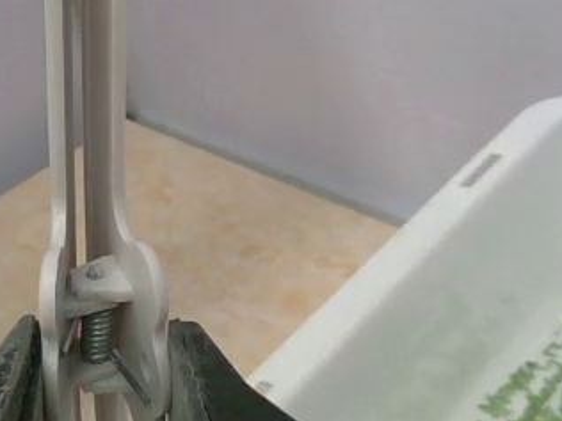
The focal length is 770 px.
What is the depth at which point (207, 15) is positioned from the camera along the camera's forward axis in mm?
703

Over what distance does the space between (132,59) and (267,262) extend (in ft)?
1.014

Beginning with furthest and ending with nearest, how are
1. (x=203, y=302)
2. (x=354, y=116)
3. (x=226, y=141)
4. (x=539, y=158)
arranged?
(x=226, y=141) > (x=354, y=116) > (x=203, y=302) > (x=539, y=158)

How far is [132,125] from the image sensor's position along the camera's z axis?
82.4 cm

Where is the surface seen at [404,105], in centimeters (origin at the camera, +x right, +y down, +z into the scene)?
(9.2, -8.1, 62.3)

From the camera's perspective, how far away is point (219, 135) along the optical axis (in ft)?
2.567

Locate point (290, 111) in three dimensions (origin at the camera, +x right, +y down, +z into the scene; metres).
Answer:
(0.006, -0.089, 0.703)

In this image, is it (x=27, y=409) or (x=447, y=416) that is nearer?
(x=27, y=409)

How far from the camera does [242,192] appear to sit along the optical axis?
0.707 meters

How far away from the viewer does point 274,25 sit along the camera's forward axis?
66.0cm

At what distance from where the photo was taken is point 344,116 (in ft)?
2.186

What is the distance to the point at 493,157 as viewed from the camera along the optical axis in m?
0.461

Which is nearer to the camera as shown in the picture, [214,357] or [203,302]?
[214,357]

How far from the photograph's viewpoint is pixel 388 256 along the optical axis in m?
0.400

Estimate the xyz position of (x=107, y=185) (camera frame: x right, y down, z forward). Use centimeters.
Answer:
(-3.1, -0.4, 13.4)

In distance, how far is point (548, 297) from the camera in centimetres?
54.1

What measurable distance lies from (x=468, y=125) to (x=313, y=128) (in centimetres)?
14.7

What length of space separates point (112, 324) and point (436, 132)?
509mm

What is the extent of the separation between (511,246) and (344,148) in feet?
0.755

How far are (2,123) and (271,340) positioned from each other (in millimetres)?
395

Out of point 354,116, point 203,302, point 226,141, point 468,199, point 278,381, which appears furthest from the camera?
point 226,141

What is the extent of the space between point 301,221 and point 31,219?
252 mm
